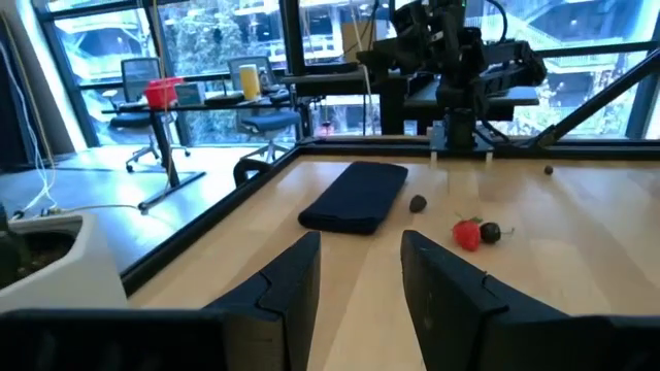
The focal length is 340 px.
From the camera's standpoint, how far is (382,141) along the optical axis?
778mm

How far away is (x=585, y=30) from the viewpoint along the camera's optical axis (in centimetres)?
256.2

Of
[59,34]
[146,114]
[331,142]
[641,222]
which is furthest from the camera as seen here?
[59,34]

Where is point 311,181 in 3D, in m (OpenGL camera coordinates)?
(-0.040, 0.014, -0.634)

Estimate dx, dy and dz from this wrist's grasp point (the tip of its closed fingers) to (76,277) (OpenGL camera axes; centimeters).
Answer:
(-15.4, -3.1, -7.6)

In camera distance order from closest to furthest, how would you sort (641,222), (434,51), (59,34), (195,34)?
(641,222)
(434,51)
(195,34)
(59,34)

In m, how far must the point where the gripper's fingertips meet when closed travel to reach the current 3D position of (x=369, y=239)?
0.33

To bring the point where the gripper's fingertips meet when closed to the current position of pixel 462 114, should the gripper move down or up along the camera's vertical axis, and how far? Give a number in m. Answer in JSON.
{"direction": "up", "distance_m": 0.164}

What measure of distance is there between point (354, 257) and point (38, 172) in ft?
14.25

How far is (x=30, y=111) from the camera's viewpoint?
336.5 cm

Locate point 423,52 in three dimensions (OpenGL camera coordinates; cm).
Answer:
(14.0, 21.3, -51.6)

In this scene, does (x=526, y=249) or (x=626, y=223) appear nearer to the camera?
(x=526, y=249)

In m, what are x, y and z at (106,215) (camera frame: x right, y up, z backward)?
(-1.667, -0.198, -2.439)

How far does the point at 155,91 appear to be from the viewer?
2087mm

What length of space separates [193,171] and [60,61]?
208.6 cm

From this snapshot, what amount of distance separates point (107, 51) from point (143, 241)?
2.65 m

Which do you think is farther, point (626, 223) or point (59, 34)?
point (59, 34)

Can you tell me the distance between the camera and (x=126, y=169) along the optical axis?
3331 mm

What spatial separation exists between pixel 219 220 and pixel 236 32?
10.176 ft

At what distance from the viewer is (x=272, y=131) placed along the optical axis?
9.755 ft

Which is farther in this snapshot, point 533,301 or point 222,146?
point 222,146

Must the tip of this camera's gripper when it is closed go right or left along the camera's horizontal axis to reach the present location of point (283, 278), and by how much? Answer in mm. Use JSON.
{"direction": "left", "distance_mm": 21}

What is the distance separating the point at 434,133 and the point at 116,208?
2.62 meters

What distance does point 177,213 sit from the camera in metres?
2.38

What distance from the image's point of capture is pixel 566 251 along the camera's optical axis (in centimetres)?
37.5

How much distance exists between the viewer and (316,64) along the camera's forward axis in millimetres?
1157

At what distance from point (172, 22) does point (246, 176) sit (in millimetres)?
3295
